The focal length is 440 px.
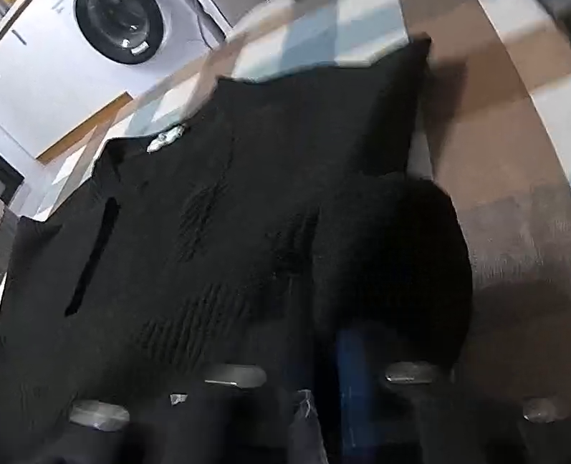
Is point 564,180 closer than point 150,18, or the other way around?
point 564,180

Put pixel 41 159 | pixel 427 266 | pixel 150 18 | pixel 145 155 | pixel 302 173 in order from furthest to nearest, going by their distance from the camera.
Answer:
pixel 41 159 → pixel 150 18 → pixel 145 155 → pixel 302 173 → pixel 427 266

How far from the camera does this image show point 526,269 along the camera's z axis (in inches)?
6.51

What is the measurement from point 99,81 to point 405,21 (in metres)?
2.617

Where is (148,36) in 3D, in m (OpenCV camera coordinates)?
(-0.749, -1.025, 2.095)

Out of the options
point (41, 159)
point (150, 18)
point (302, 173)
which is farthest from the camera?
point (41, 159)

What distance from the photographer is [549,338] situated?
0.144 meters

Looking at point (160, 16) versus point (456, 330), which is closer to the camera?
point (456, 330)

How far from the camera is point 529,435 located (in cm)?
6.3

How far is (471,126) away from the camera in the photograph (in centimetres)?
22.9

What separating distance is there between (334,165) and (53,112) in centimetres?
312.3

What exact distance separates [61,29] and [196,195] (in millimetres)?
2551

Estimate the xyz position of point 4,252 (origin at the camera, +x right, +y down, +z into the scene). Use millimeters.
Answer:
(-1253, 126, 1667)

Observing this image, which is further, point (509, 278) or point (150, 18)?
point (150, 18)

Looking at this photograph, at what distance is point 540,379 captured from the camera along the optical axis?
137 millimetres

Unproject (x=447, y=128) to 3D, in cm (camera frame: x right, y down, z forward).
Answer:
(9.4, -5.9, 23.8)

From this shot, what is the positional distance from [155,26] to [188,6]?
0.682ft

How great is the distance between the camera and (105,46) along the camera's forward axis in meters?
2.166

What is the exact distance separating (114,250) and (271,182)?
0.553ft

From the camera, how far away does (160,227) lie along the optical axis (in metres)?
0.344

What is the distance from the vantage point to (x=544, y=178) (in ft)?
0.597

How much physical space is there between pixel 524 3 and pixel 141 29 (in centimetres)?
231.1

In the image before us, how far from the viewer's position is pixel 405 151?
0.244 metres
